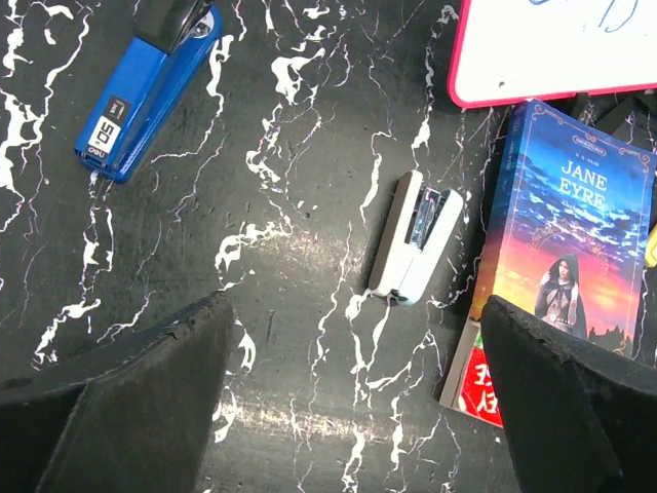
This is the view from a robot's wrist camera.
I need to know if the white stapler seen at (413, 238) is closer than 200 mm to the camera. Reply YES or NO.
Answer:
NO.
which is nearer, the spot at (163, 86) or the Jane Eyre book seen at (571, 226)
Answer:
The spot at (163, 86).
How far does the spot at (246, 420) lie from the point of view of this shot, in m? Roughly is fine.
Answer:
0.33 m.
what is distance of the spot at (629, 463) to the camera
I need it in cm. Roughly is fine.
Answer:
6 cm.
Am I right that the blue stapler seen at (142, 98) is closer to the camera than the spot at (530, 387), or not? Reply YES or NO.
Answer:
NO.
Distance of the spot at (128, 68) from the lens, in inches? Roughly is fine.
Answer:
11 in.
